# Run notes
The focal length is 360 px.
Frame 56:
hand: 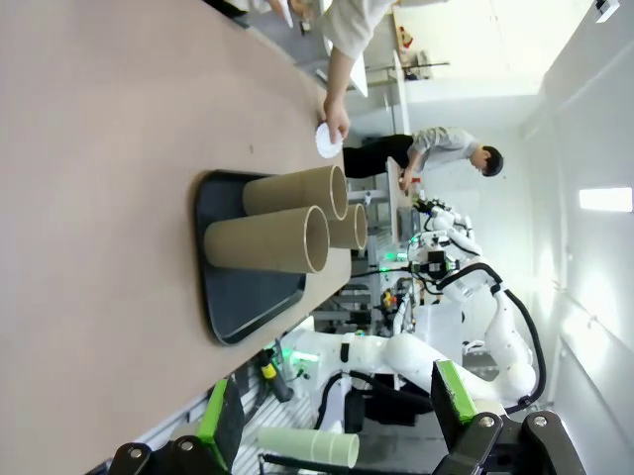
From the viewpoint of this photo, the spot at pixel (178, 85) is 16.5 inches away.
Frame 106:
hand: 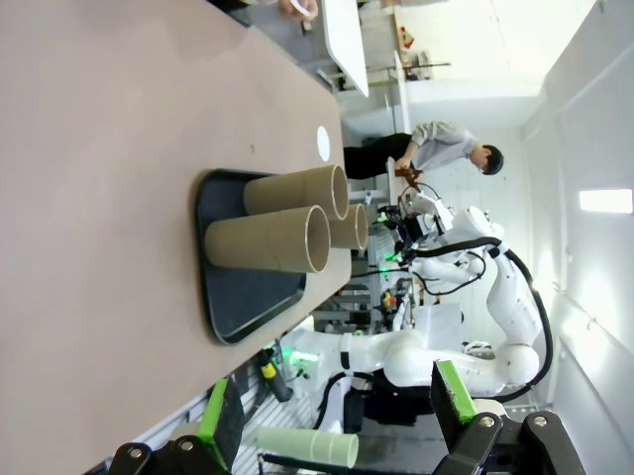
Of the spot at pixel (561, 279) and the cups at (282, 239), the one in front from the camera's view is the cups at (282, 239).
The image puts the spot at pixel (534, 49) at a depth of 123.7 inches.
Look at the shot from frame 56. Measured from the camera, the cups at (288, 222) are 16.8 inches away.
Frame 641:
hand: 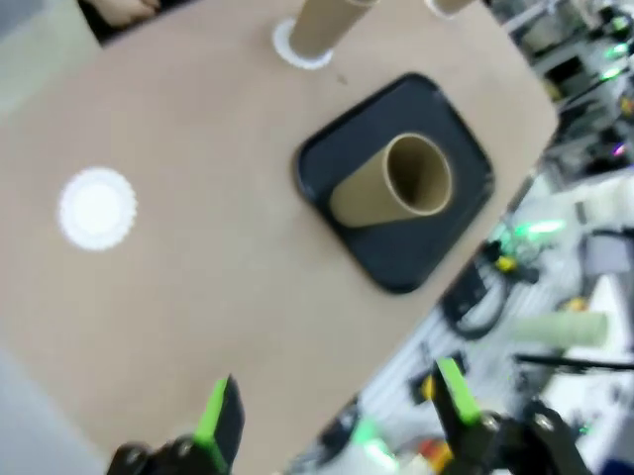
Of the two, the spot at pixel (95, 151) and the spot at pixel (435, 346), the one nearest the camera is the spot at pixel (95, 151).
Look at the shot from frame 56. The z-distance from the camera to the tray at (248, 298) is 23.5 inches.
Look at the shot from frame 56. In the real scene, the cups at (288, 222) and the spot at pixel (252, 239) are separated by 2.1 inches, point to point.
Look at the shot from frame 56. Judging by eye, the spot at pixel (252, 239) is 17.4 inches from the camera.
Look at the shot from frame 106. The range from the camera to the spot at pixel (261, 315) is 25.0 inches.
